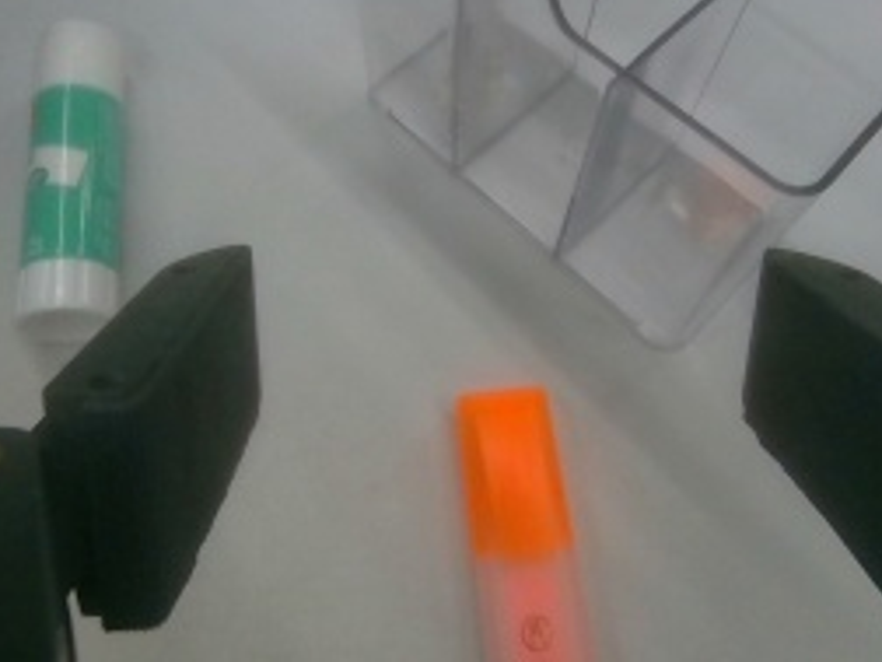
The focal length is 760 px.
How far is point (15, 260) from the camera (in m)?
0.224
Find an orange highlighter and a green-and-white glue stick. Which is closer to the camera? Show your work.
Orange highlighter: pixel (526, 520), depth ≈ 17.7 cm
Green-and-white glue stick: pixel (71, 180), depth ≈ 20.8 cm
Compare the depths: 17.7 < 20.8
Closer: orange highlighter
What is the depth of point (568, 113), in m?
0.170
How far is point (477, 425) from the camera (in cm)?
18.9
